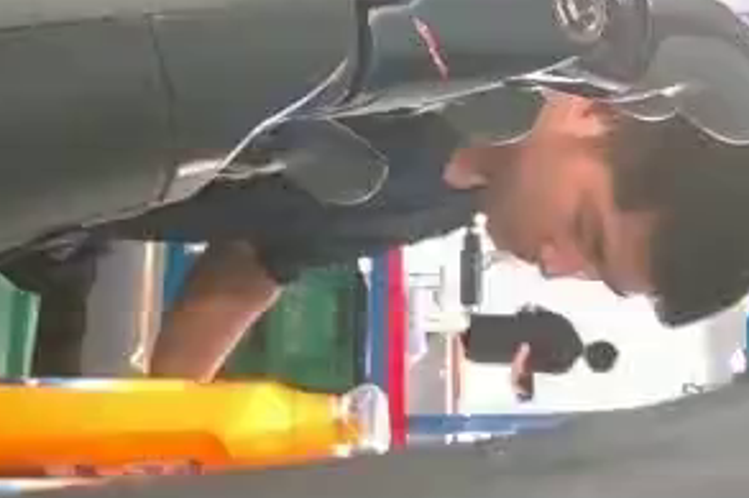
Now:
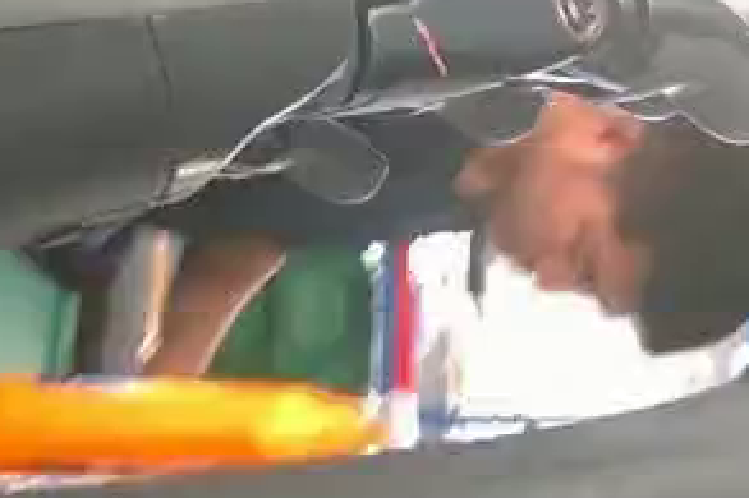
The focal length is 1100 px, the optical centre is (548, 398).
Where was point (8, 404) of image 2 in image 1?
out of view
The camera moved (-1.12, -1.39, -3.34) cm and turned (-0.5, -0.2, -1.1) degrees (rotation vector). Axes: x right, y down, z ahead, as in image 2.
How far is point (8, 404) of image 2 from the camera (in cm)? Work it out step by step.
Same point in image 1: out of view, so can't triangulate
Depth by eye: about 75.3 cm
